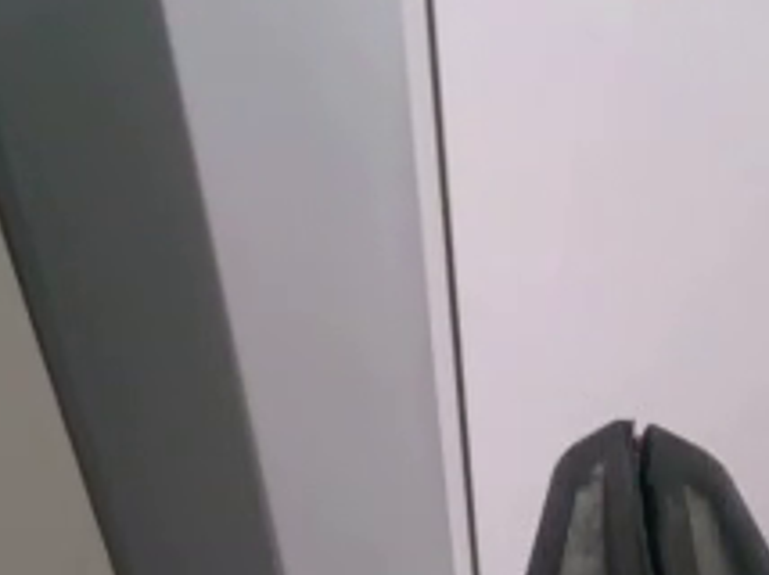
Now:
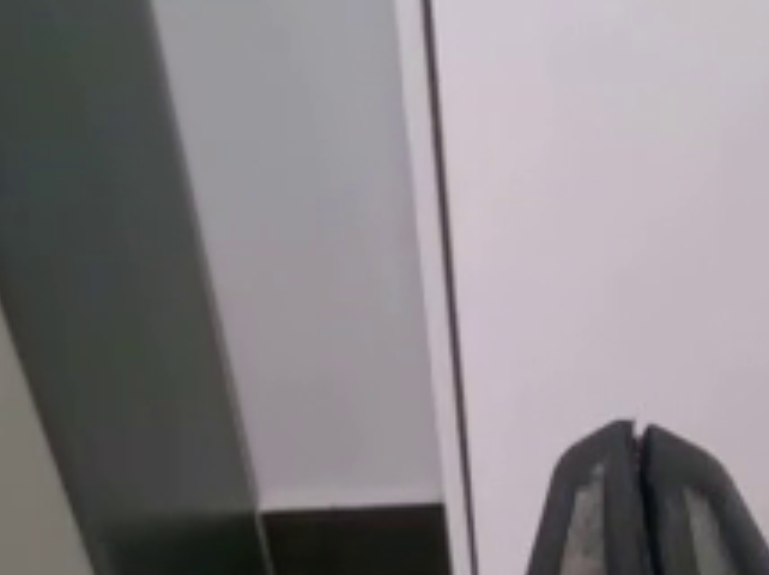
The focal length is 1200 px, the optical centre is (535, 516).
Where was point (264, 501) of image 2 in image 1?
out of view
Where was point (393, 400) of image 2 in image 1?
[416, 556]
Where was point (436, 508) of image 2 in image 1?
out of view
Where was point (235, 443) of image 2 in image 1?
out of view
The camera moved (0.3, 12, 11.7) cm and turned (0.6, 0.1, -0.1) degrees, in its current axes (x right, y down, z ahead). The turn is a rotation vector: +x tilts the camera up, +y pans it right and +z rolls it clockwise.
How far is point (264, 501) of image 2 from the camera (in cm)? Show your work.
Same point in image 1: out of view, so can't triangulate
Estimated depth ≈ 86.3 cm
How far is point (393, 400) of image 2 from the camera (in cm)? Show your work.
Same point in image 1: (416, 556)
Lens distortion: small
Corrected for the turn = (416, 556) rotated by (-0.6, -0.1, 0.1) degrees = (414, 568)
Parallax in y = 568 - 400 = 168 px
Pixels from centre = 568 - 516 = 52 px
Depth = (focal length · move down - pixels from centre · move ahead) / parallax = (1200 · 12 - 52 · 11.7) / 168 = (14400 - 608.4) / 168 = 13791.6 / 168 = 82.1 cm
